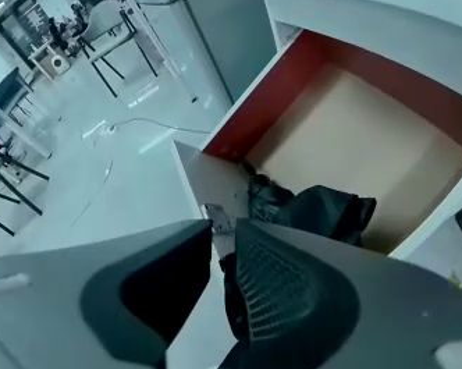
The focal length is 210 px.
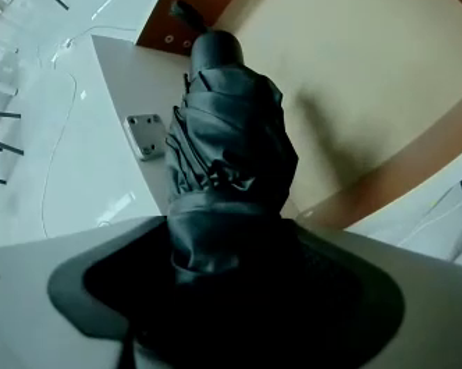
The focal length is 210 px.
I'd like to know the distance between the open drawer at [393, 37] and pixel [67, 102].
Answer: approx 141.4 centimetres
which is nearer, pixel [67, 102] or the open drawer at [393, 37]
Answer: The closer one is the open drawer at [393, 37].
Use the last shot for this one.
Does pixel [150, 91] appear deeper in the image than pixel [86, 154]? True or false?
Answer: False.
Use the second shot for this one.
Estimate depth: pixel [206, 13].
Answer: I'd say 21.2 centimetres.
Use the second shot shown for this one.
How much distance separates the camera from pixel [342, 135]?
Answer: Approximately 19.5 centimetres.
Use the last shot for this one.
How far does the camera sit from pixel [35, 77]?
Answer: Maybe 111.2 centimetres.
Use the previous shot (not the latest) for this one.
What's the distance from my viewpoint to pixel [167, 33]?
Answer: 62.9 centimetres, roughly.
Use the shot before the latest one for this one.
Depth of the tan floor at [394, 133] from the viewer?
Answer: 24.6 centimetres.
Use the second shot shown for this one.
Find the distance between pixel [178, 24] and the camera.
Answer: Close to 20.9 centimetres.
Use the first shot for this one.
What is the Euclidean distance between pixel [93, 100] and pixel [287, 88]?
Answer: My estimate is 229.1 centimetres.
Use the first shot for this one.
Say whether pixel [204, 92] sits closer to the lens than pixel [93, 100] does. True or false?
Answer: True.
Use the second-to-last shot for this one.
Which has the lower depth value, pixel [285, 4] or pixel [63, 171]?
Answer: Pretty sure it's pixel [285, 4].
